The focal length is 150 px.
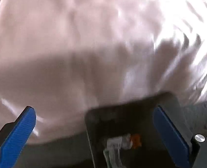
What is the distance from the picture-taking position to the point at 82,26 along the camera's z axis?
147 mm

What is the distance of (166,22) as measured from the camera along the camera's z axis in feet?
0.527

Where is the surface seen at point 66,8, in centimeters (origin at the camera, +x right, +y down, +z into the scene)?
(-4.5, -8.9, 16.0)

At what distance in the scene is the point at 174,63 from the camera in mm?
199

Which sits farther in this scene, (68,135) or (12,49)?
(68,135)

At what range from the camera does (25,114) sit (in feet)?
0.305

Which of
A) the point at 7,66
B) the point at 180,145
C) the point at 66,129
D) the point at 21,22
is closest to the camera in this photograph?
the point at 180,145

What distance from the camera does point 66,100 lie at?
0.664 feet

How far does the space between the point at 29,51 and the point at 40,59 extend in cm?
1.3

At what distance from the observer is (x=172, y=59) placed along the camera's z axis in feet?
0.613

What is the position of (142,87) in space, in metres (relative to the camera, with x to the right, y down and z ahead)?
(0.063, 0.007, 0.241)

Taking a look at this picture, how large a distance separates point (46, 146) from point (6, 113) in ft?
0.837

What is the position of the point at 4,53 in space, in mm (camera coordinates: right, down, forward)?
(-98, -28, 124)

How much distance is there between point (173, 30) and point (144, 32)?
41mm

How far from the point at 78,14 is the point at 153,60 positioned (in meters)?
0.107

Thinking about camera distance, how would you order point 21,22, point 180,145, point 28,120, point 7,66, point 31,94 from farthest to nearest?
1. point 31,94
2. point 21,22
3. point 7,66
4. point 28,120
5. point 180,145

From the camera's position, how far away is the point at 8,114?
184 mm

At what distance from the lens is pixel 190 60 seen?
8.03 inches

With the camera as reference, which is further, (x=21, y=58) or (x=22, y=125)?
(x=21, y=58)

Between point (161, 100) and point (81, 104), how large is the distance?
15.9 cm

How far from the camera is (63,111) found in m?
0.228

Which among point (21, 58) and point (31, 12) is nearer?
point (21, 58)

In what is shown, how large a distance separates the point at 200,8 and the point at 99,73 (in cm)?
20.7
